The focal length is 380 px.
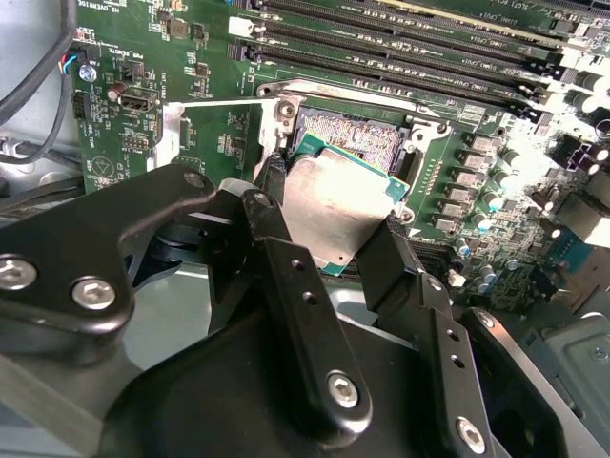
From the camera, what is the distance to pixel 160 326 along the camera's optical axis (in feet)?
0.678

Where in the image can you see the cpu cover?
(217,121)

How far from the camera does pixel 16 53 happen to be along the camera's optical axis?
0.191 metres

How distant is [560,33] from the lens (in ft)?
0.572

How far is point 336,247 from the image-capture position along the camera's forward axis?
0.155 metres

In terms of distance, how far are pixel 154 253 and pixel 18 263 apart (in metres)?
0.044

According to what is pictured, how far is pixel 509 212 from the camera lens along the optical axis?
22.8 centimetres

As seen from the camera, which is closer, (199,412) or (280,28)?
(199,412)

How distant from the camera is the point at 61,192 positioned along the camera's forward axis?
23.0 cm

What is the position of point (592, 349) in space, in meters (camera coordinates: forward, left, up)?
(0.200, -0.155, -0.066)

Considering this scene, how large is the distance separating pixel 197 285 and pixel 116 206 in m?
0.161

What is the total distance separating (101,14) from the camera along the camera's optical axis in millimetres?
171

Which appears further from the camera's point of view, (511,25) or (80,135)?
(80,135)

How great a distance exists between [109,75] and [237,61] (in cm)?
6.5

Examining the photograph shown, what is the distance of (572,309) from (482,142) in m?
0.126

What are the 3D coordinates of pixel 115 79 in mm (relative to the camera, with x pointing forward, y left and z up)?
(186, 94, 73)

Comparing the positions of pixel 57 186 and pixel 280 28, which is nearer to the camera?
pixel 280 28

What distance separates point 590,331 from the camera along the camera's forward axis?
0.210m
